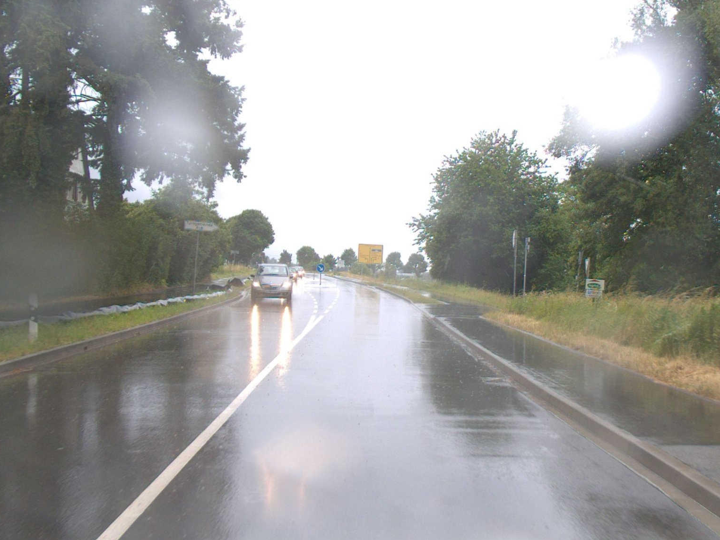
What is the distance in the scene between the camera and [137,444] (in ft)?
21.8

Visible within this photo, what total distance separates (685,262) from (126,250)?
25.0 metres

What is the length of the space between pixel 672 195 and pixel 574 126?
7406 millimetres

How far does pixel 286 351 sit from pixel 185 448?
25.1 ft

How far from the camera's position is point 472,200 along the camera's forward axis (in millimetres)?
65488

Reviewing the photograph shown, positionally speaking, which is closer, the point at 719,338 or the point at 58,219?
the point at 719,338

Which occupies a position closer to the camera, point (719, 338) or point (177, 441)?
point (177, 441)

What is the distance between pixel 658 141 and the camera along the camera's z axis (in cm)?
3542

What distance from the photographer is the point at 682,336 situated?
1227 centimetres

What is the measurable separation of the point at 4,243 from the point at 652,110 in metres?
29.4

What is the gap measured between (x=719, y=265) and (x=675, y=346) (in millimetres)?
25096

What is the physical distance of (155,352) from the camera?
33.0 meters

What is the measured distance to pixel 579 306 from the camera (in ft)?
68.4

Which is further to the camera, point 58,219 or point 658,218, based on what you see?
point 658,218

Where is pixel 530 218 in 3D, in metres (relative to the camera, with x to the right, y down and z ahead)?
(15.18, -4.41, 67.48)

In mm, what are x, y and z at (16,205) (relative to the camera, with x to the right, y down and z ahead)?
(-11613, -2077, 26474)

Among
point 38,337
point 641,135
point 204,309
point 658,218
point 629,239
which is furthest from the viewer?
point 629,239

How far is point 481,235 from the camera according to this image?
211 ft

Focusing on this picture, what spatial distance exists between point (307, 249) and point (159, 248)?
24.8 meters

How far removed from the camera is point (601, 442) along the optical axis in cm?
698

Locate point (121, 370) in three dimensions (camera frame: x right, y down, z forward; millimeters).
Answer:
(-8405, 3385, 27484)

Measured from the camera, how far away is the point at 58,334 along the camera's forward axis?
13759 mm

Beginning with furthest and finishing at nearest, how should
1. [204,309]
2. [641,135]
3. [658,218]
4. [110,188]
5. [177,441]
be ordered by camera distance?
1. [641,135]
2. [110,188]
3. [658,218]
4. [204,309]
5. [177,441]
